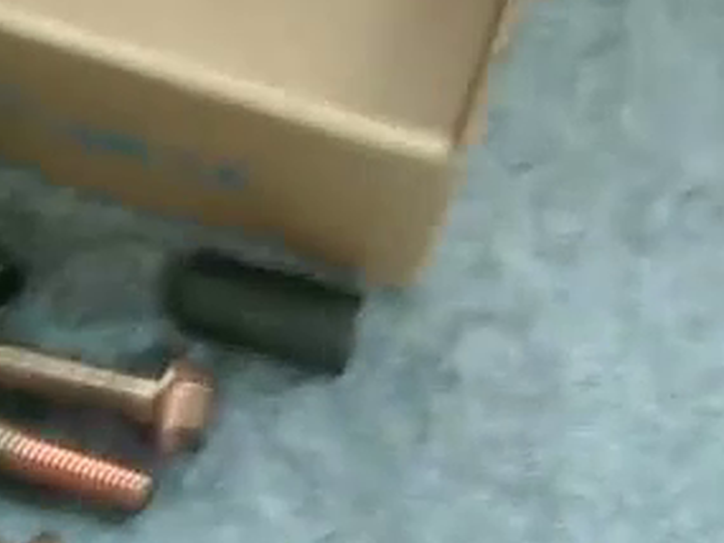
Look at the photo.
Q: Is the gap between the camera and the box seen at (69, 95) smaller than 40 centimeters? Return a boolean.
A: true
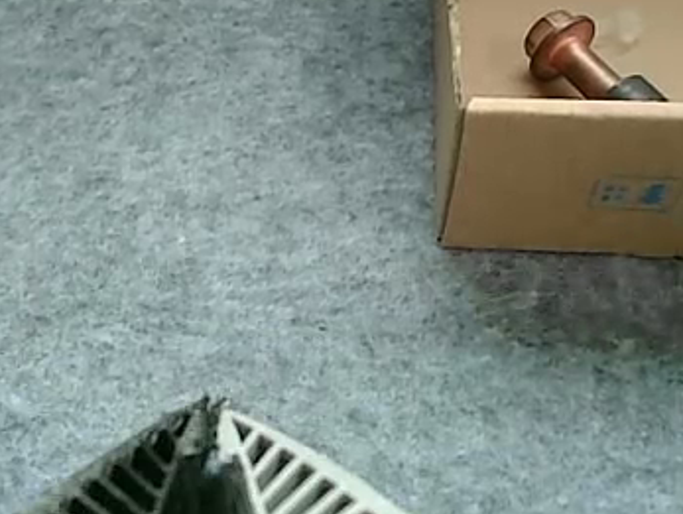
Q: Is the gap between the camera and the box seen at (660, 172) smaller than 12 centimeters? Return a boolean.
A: false
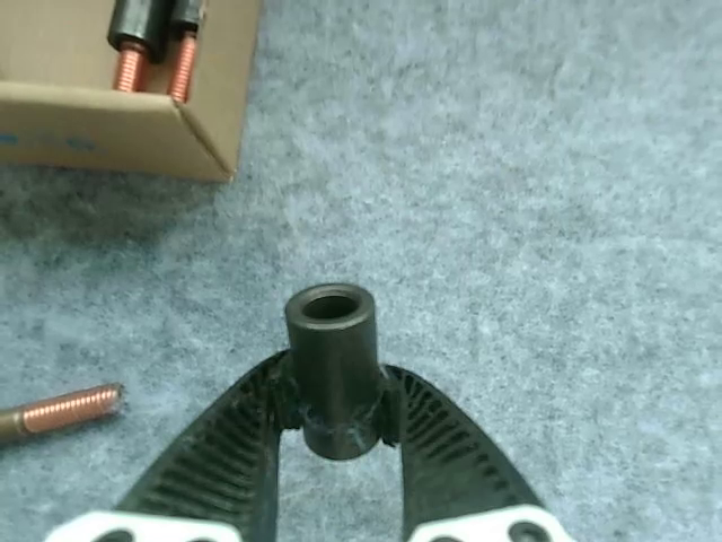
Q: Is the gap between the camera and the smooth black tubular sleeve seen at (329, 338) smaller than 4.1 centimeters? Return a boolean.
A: false
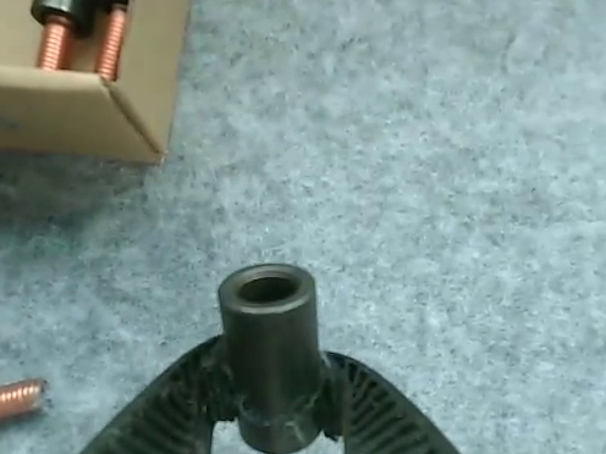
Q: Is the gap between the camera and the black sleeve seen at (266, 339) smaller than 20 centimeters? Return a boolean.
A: true
